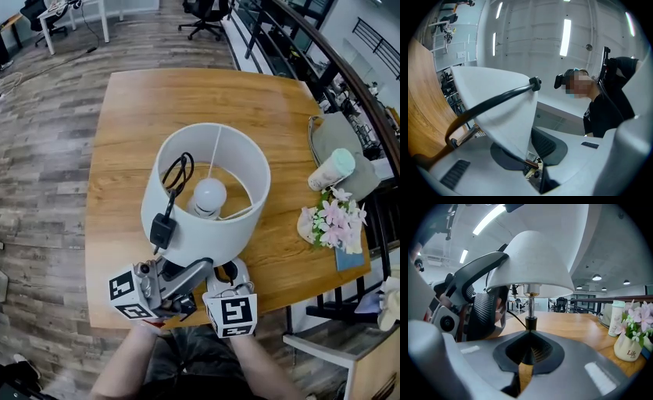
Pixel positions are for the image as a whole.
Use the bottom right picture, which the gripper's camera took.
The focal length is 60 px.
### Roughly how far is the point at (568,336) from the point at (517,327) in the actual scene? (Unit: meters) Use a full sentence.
From the point at (568,336) to the point at (517,327) it is 0.327 m.

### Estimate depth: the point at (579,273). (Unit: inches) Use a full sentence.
The distance between the lens and the point at (579,273) is 143.8 in.

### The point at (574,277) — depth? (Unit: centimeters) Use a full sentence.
The camera sees the point at (574,277) at a depth of 456.6 cm.

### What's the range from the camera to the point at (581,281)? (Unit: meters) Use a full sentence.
The point at (581,281) lies at roughly 4.493 m from the camera.

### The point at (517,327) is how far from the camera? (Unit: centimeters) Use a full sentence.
The estimated depth of the point at (517,327) from the camera is 38.1 cm.

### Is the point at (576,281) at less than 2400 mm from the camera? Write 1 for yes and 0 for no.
0

